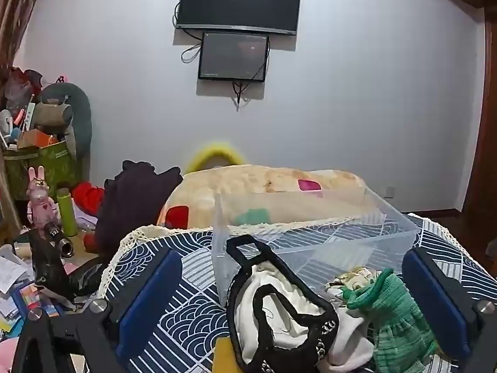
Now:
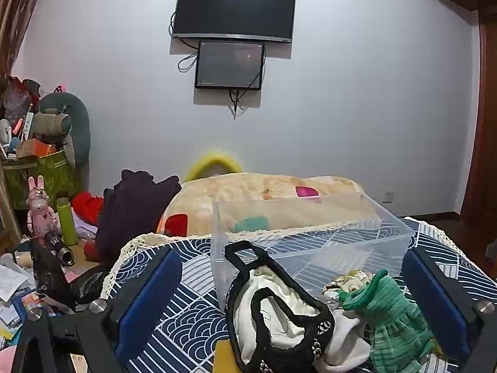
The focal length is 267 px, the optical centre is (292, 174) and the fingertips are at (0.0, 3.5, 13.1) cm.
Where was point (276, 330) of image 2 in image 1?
[278, 329]
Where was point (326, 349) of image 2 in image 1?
[330, 350]
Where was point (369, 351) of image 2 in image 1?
[372, 350]
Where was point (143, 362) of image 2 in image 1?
[142, 360]
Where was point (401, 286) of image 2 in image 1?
[405, 285]
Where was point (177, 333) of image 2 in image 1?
[176, 329]
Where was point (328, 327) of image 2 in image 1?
[333, 327]
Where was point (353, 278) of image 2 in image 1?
[357, 275]
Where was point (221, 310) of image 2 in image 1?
[222, 305]
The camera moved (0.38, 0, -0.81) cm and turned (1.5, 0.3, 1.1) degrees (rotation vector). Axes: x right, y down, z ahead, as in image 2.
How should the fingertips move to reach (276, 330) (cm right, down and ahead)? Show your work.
Match in image 1: (278, 329)
Lens distortion: too large to triangulate
Estimated depth: about 18.5 cm
Right of the camera: about -1.3 cm
Down from the camera: about 12.4 cm
Offset = (right, down, depth) - fingertips = (-1.3, 12.4, 18.5) - (0.0, 3.5, 13.1) = (-1.3, 8.9, 5.4) cm
Between the fingers? no
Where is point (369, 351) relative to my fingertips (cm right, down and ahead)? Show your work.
Match in image 1: (372, 350)
Lens distortion: too large to triangulate
Estimated depth: about 20.4 cm
Right of the camera: about 7.3 cm
Down from the camera: about 16.7 cm
Offset = (right, down, depth) - fingertips = (7.3, 16.7, 20.4) - (0.0, 3.5, 13.1) = (7.3, 13.2, 7.3) cm
Between the fingers? no
